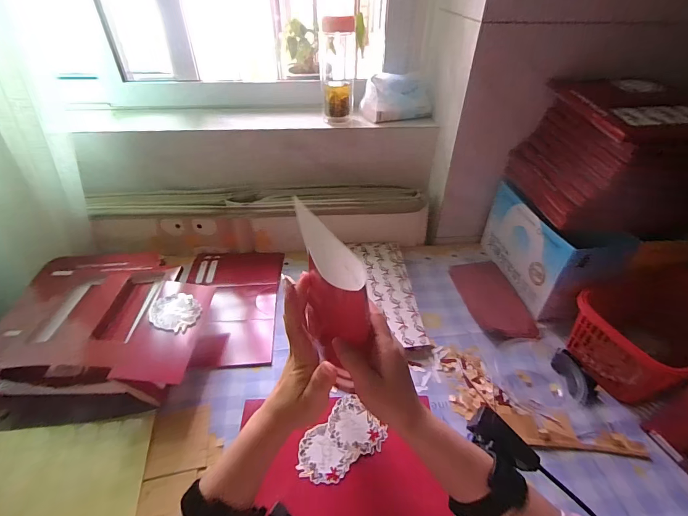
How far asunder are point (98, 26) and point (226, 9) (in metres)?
0.370

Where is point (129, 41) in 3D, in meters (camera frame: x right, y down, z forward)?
(-0.454, -0.457, 0.746)

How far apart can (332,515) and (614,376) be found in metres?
0.436

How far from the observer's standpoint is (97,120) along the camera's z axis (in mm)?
639

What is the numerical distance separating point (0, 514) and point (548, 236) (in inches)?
30.25

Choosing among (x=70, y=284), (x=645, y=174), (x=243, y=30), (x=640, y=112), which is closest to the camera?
(x=640, y=112)

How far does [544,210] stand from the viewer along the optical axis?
1.867ft

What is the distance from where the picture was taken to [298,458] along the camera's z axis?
442mm

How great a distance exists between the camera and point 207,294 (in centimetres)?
68.0

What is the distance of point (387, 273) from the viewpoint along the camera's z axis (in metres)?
0.695

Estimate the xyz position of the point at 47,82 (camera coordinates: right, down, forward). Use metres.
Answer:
(-0.463, -0.273, 0.550)

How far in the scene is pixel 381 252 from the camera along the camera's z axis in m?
0.740

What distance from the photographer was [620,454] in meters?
0.449

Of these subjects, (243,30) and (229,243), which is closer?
(229,243)

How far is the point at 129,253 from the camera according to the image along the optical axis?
0.721m

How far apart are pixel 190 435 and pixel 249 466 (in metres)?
0.186

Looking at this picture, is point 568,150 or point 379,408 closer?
point 379,408

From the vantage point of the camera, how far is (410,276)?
27.38 inches

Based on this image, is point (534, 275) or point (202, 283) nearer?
point (534, 275)

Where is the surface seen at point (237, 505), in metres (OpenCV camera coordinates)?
(-0.097, 0.225, 0.321)

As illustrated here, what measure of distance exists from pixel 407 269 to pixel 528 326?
0.235 m

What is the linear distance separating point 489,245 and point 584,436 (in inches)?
15.13

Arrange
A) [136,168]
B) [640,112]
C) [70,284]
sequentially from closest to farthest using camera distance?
1. [640,112]
2. [70,284]
3. [136,168]
